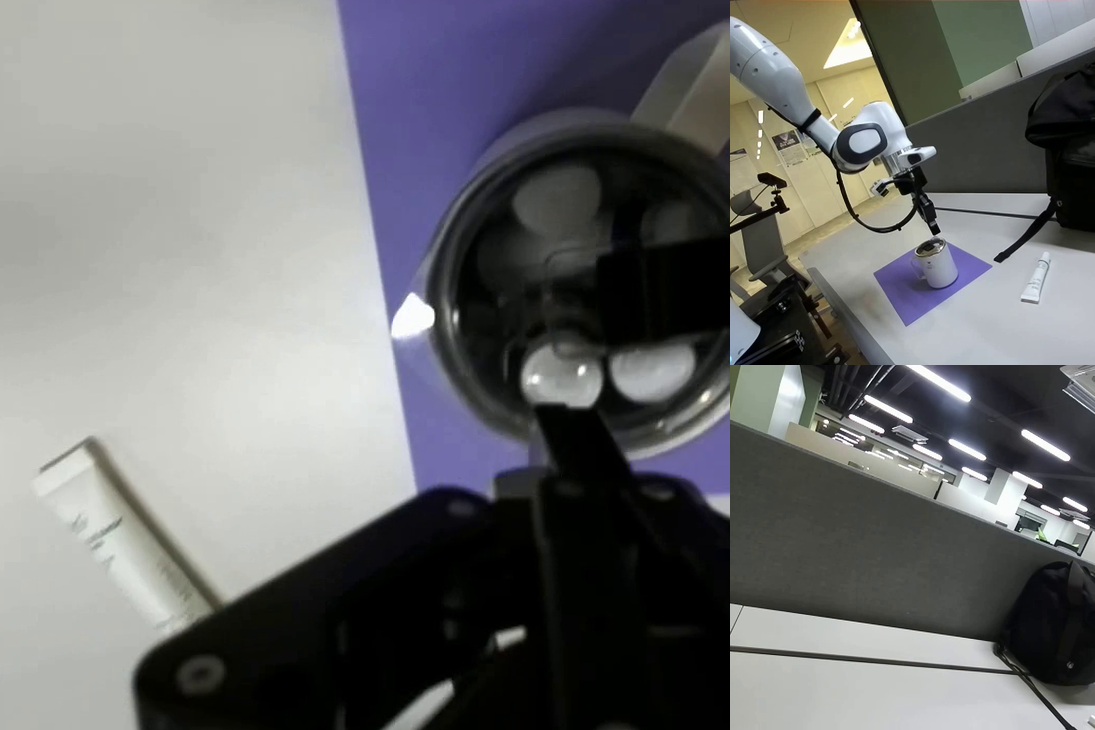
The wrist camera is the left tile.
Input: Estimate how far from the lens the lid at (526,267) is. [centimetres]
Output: 19.3
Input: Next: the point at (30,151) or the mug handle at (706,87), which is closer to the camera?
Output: mug handle at (706,87)
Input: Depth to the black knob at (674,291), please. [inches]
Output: 7.0
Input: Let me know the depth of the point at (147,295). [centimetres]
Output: 31.2
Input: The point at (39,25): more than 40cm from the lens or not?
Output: No.
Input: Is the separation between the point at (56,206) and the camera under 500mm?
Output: Yes.
